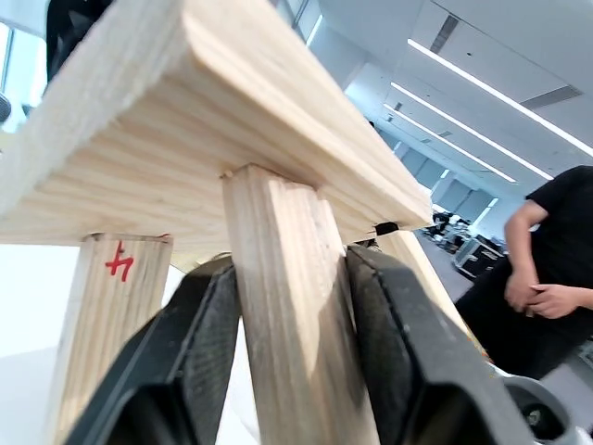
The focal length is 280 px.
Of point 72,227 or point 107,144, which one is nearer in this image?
point 107,144

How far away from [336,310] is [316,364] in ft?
0.056

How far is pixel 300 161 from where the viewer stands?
8.3 cm

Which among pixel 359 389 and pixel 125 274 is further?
pixel 125 274

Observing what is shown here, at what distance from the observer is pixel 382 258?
0.078m

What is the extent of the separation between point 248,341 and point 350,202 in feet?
0.223

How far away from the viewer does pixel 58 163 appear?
7.3cm

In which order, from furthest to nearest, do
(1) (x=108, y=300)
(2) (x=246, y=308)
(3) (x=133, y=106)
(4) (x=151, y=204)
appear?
(1) (x=108, y=300), (4) (x=151, y=204), (2) (x=246, y=308), (3) (x=133, y=106)

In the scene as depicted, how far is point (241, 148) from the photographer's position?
0.074m

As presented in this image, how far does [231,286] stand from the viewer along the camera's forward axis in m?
0.079

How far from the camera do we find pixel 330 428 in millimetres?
66

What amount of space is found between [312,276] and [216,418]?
0.042 metres

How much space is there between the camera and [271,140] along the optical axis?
71 mm

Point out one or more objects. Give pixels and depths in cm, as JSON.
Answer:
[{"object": "seat board", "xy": [186, 121], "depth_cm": 6.2}]

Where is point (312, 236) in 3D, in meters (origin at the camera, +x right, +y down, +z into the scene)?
(0.005, -0.001, 0.085)

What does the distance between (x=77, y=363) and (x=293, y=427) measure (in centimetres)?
10.9

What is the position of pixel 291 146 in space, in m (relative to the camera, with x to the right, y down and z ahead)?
(-0.001, -0.025, 0.075)

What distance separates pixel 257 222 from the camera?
0.079 metres
